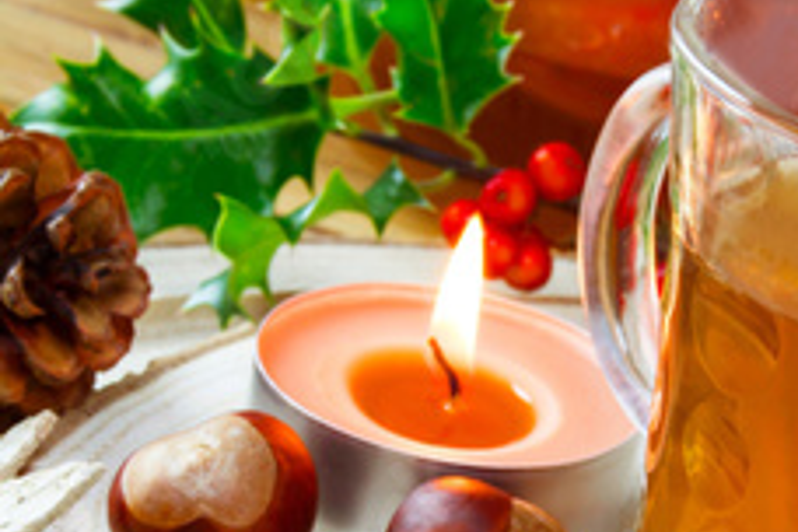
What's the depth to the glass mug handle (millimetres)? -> 445mm
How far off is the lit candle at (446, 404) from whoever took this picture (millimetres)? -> 466mm
